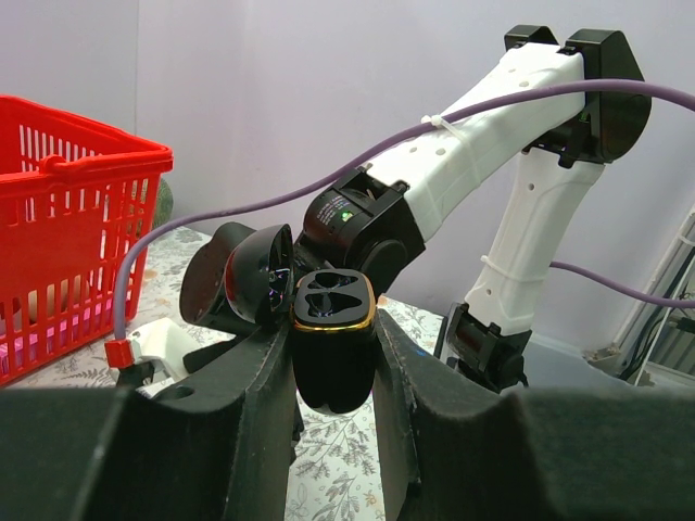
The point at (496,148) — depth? ~32.8 cm.
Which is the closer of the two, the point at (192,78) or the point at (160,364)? The point at (160,364).
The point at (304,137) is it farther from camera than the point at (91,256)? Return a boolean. True
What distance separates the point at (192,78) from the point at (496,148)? ~70.7 cm.
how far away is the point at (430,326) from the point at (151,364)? ~52.6 cm.
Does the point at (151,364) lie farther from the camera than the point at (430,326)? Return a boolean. False
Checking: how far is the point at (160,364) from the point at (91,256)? ~22.7 cm.
